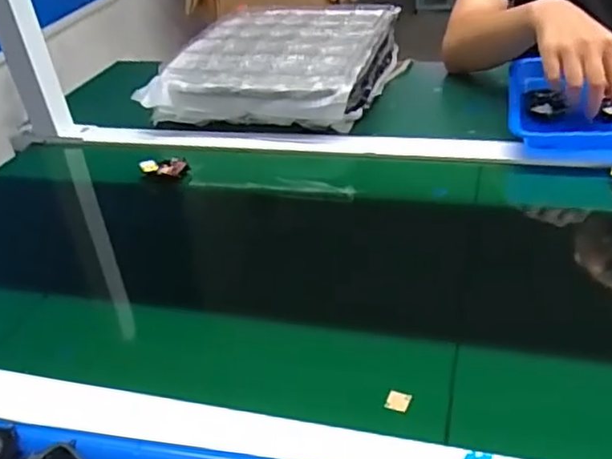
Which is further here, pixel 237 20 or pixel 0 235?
pixel 237 20

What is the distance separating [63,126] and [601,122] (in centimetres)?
68.3

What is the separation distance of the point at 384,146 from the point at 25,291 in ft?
1.79

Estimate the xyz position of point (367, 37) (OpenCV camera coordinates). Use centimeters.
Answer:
(8.3, -25.8, 83.6)

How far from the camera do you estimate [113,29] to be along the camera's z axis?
1.95 meters

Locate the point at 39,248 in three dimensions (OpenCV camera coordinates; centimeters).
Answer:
(-38.2, 2.8, 90.2)

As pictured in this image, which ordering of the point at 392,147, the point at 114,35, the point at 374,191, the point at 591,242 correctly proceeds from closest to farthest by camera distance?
the point at 392,147 → the point at 374,191 → the point at 591,242 → the point at 114,35

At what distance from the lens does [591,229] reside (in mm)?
1036

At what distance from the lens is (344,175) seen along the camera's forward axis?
2.712ft

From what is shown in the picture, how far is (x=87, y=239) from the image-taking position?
3.113ft

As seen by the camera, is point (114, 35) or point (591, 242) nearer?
point (591, 242)

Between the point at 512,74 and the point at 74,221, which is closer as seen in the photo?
the point at 512,74

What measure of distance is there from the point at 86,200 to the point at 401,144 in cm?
47.7

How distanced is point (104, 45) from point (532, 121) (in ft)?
5.18

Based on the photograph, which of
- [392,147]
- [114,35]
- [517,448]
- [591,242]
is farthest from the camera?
[114,35]

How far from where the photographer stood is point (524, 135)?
0.69 m

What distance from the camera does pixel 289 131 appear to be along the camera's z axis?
80.7cm

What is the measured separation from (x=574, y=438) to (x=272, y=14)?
29.16 inches

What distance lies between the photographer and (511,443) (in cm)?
47.6

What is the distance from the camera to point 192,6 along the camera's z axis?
1918 millimetres

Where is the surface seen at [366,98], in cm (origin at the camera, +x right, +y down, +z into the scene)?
(7.8, -17.0, 80.7)

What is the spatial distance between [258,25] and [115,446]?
0.69 metres

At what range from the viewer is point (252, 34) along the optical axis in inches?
35.12
